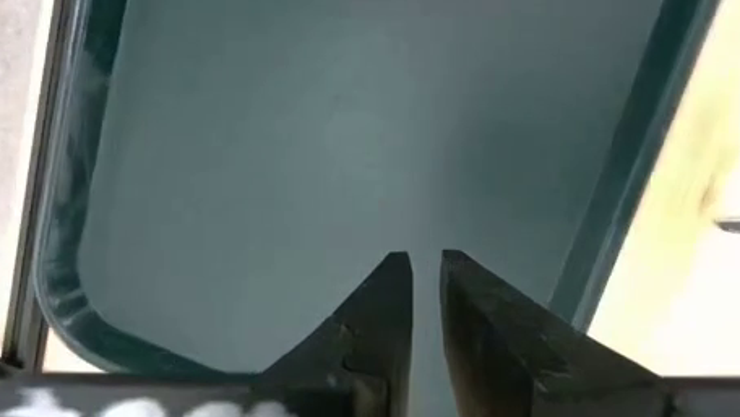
[request] What depth would a depth sensor at the camera report for pixel (210, 331) in cm?
[reply] 37.3 centimeters.
[request] Find the depth of pixel (180, 179). (Unit: cm)
[reply] 35.4 centimeters.
[request] how far apart pixel (26, 299) and pixel (80, 145)
(Unit: cm)
[reply] 12.3 centimeters.
[request] Depth check: is pixel (26, 299) in front of pixel (469, 78) from the camera's point of view? (Y/N)
[reply] N.
[request] Which lies at a shorter distance from the camera: pixel (375, 275) or pixel (80, 145)?
[reply] Pixel (375, 275).
[request] distance camera pixel (560, 325)
(Unit: cm)
[reply] 7.2 centimeters.
[request] how far away is pixel (375, 275) from pixel (180, 179)
(Unit: cm)
[reply] 29.1 centimeters.
